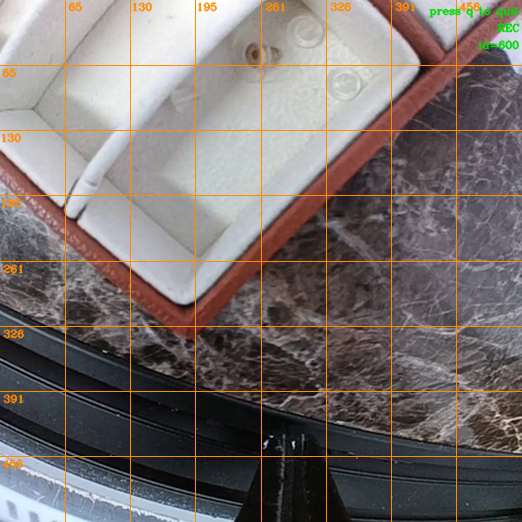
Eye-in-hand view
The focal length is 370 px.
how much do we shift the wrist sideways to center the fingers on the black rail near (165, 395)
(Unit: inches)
left 1.3

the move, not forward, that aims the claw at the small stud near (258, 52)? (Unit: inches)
left 0.3, up 3.8

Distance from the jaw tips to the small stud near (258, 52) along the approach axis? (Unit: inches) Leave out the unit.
0.4

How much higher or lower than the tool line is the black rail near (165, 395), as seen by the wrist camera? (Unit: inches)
up 0.7

